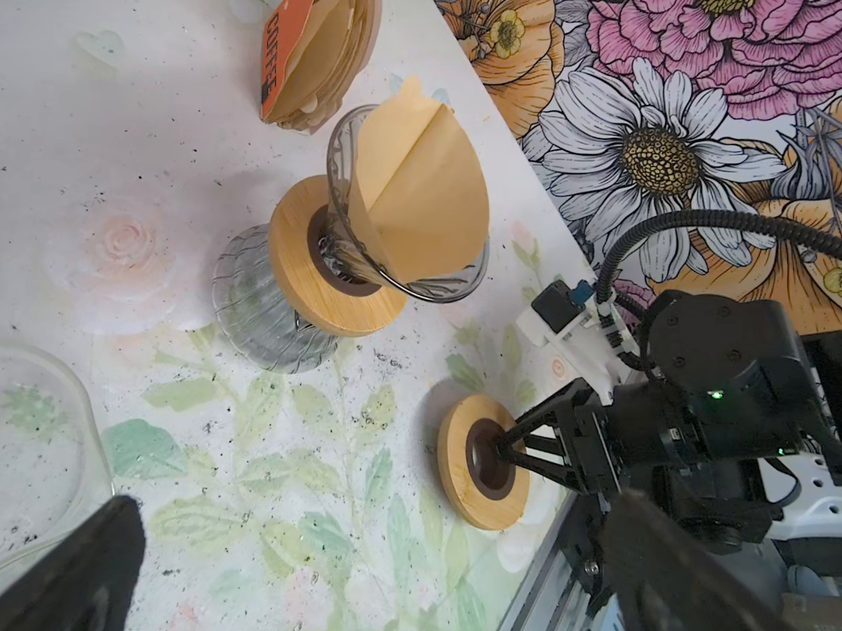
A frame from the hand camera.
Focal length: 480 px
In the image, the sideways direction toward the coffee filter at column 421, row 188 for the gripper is right.
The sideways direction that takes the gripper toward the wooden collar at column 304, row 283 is left.
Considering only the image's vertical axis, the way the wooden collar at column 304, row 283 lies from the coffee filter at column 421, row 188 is down.
